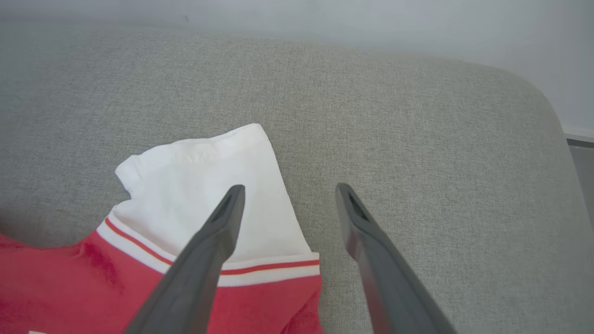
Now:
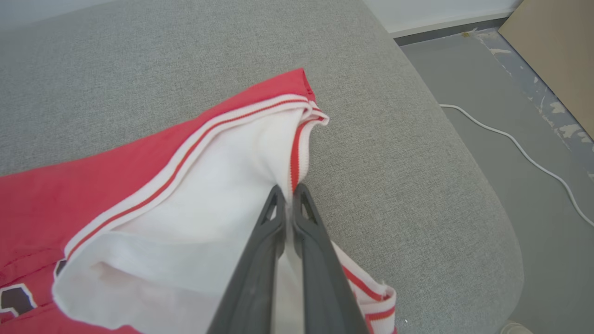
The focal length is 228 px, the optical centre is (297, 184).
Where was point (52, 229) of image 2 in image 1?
out of view
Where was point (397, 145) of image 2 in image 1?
out of view
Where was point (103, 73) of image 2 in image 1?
[310, 187]
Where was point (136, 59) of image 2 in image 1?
[347, 179]
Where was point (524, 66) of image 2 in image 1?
out of view
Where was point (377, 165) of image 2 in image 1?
out of view
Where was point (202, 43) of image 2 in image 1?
[420, 183]
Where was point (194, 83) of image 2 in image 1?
[407, 244]
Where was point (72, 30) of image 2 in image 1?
[276, 94]
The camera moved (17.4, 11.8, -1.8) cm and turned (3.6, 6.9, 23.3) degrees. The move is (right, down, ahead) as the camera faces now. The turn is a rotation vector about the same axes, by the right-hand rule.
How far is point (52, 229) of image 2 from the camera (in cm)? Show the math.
Same point in image 1: out of view, so can't triangulate
Depth by eye ≈ 14.9 cm
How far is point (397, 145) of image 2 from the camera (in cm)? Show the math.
Same point in image 1: out of view, so can't triangulate
Depth by eye ≈ 20.4 cm
